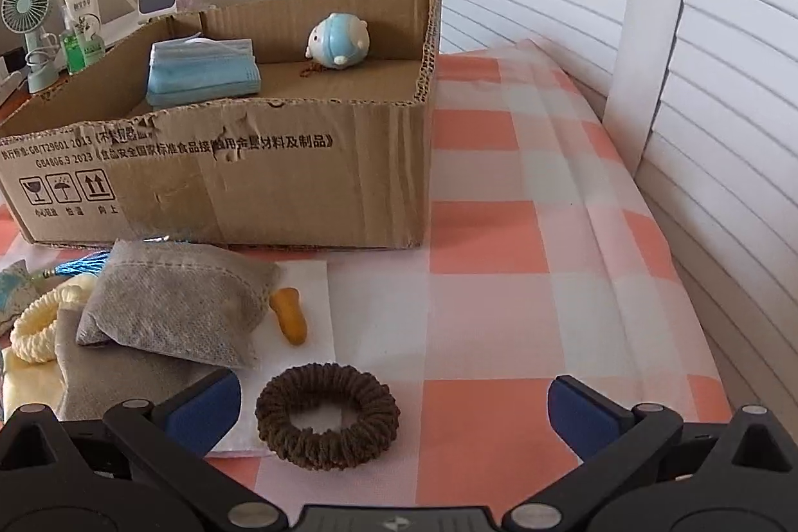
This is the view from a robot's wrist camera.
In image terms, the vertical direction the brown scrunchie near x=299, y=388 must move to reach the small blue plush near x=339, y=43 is up.
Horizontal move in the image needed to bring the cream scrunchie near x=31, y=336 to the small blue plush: right.
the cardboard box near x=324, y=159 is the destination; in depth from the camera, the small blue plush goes closer
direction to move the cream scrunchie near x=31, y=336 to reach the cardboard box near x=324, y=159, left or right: right
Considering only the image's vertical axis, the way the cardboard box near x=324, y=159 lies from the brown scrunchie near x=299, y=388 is up.
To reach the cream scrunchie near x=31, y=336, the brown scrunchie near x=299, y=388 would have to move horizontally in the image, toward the left.
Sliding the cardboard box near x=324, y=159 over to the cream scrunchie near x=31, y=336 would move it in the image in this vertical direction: down.
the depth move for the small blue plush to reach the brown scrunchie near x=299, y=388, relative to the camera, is closer
